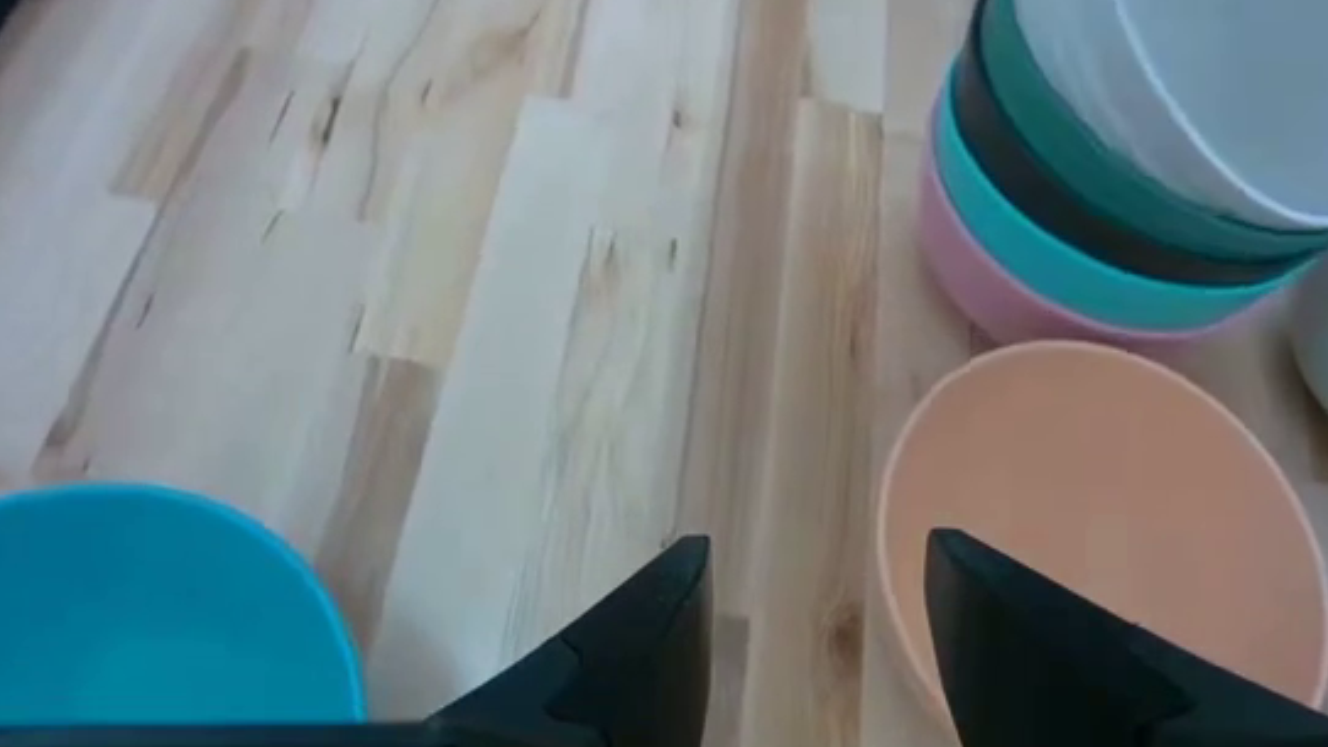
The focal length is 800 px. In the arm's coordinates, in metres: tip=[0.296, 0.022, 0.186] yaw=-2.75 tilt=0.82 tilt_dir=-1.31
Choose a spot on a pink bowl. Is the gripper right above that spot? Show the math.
Pink bowl: pixel (998, 302)
Where the gripper would land: (698, 725)
Error right in the picture ≈ 0.112 m
Error up in the picture ≈ 0.156 m
Picture right, in the arm's axes = (cos(yaw), sin(yaw)) = (cos(-2.75), sin(-2.75)) = (-0.924, -0.382)
Picture up, in the arm's axes = (-sin(yaw), cos(yaw)) = (0.382, -0.924)
Move = error right × picture right + error up × picture up = 0.112 × (-0.924, -0.382) + 0.156 × (0.382, -0.924) = (-0.044, -0.187) m
Goal = tip + move = (0.296, 0.022) + (-0.044, -0.187) = (0.252, -0.165) m
Length of the move = √((-0.044)² + (-0.187)²) = 0.192 m
Lined up (within 0.02 m)? 0.192 ≥ 0.02, so no
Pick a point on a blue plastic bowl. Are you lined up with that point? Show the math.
Blue plastic bowl: pixel (143, 615)
Where the gripper would land: (698, 725)
Error right in the picture ≈ -0.175 m
Error up in the picture ≈ 0.026 m
Picture right, in the arm's axes = (cos(yaw), sin(yaw)) = (cos(-2.75), sin(-2.75)) = (-0.924, -0.382)
Picture up, in the arm's axes = (-sin(yaw), cos(yaw)) = (0.382, -0.924)
Move = error right × picture right + error up × picture up = -0.175 × (-0.924, -0.382) + 0.026 × (0.382, -0.924) = (0.172, 0.043) m
Goal = tip + move = (0.296, 0.022) + (0.172, 0.043) = (0.468, 0.065) m
Length of the move = √(0.172² + 0.043²) = 0.177 m
Lined up (within 0.02 m)? 0.177 ≥ 0.02, so no
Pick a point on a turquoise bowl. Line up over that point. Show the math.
Turquoise bowl: pixel (1123, 300)
Where the gripper would land: (698, 725)
Error right in the picture ≈ 0.143 m
Error up in the picture ≈ 0.136 m
Picture right, in the arm's axes = (cos(yaw), sin(yaw)) = (cos(-2.75), sin(-2.75)) = (-0.924, -0.382)
Picture up, in the arm's axes = (-sin(yaw), cos(yaw)) = (0.382, -0.924)
Move = error right × picture right + error up × picture up = 0.143 × (-0.924, -0.382) + 0.136 × (0.382, -0.924) = (-0.080, -0.180) m
Goal = tip + move = (0.296, 0.022) + (-0.080, -0.180) = (0.216, -0.158) m
Length of the move = √((-0.080)² + (-0.180)²) = 0.197 m
Lined up before the move (within 0.02 m)? 0.197 ≥ 0.02, so no
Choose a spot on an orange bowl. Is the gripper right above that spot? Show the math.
Orange bowl: pixel (1069, 456)
Where the gripper would land: (698, 725)
Error right in the picture ≈ 0.141 m
Error up in the picture ≈ 0.098 m
Picture right, in the arm's axes = (cos(yaw), sin(yaw)) = (cos(-2.75), sin(-2.75)) = (-0.924, -0.382)
Picture up, in the arm's axes = (-sin(yaw), cos(yaw)) = (0.382, -0.924)
Move = error right × picture right + error up × picture up = 0.141 × (-0.924, -0.382) + 0.098 × (0.382, -0.924) = (-0.093, -0.144) m
Goal = tip + move = (0.296, 0.022) + (-0.093, -0.144) = (0.203, -0.122) m
Length of the move = √((-0.093)² + (-0.144)²) = 0.171 m
Lined up (within 0.02 m)? 0.171 ≥ 0.02, so no
